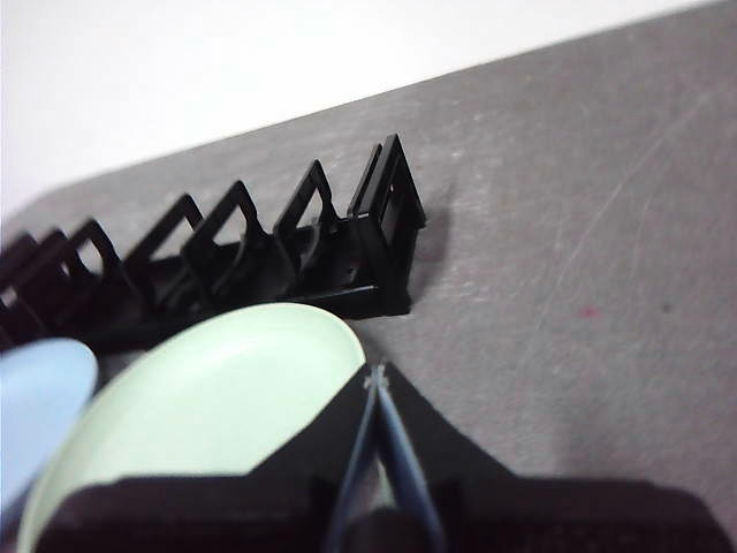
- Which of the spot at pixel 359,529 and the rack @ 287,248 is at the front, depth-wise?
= spot at pixel 359,529
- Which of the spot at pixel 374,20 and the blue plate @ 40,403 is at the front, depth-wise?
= blue plate @ 40,403
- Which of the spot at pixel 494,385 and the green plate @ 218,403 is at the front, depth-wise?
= spot at pixel 494,385
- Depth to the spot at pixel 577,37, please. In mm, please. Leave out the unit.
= 671
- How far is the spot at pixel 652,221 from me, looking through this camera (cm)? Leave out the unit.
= 33.1
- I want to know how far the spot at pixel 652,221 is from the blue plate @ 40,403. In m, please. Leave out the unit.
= 0.462
